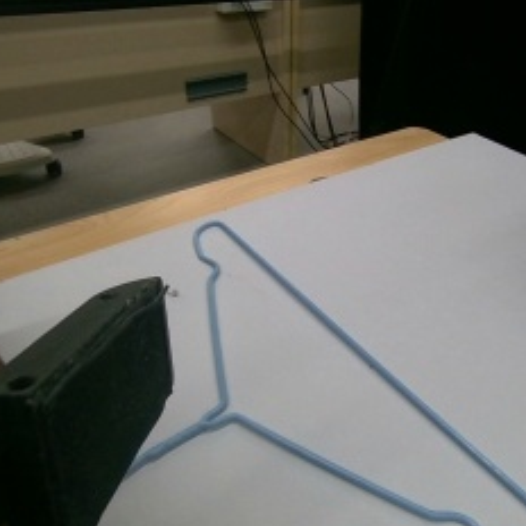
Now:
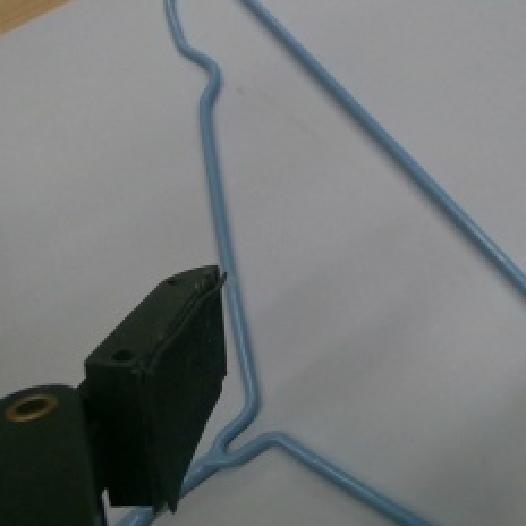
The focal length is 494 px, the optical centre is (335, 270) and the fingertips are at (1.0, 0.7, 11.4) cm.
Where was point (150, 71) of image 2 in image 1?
[182, 266]
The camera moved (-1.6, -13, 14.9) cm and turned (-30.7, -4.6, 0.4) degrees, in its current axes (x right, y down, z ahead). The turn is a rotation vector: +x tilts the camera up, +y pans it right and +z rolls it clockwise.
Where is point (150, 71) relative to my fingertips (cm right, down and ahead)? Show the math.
Match in image 1: (182, 266)
Lens distortion: small
Corrected for the turn = (182, 266) rotated by (30.7, 4.6, -0.4) degrees = (203, -24)
Disparity in y = -24 − 71 = -95 px
Pixels from centre = -24 − 270 = -294 px
Depth = (focal length × move down − pixels from centre × move ahead) ÷ disparity = (494 × (-13) − (-294) × 14.9) ÷ (-95) = (-6422 − (-4380.6)) ÷ (-95) = -2041.4 ÷ (-95) = 21.5 cm
Right of the camera = (x − centre x) × depth ÷ focal length = (150 − 335) × 21.5 ÷ 494 = -8.1 cm
Down from the camera = (y − centre y) × depth ÷ focal length = (71 − 270) × 21.5 ÷ 494 = -8.7 cm
Offset = (right, down, depth) − fingertips = (-8.1, -8.7, 21.5) − (1.0, 0.7, 11.4) = (-9.1, -9.4, 10.1) cm
Between the fingers? no
